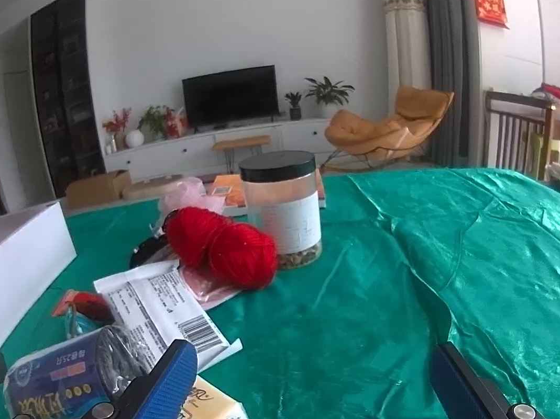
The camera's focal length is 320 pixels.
Q1. Would a ruler show the red yarn ball at (x=242, y=255) as wider than 100 mm?
1) Yes
2) No
A1. 2

Q2. distance from the red yarn ball at (x=242, y=255) to the orange book at (x=228, y=183)?
1) 329 mm
2) 164 mm
A2. 1

Q3. For this image, determine the depth of the black lid at (x=286, y=165).
1) 305 mm
2) 487 mm
A3. 1

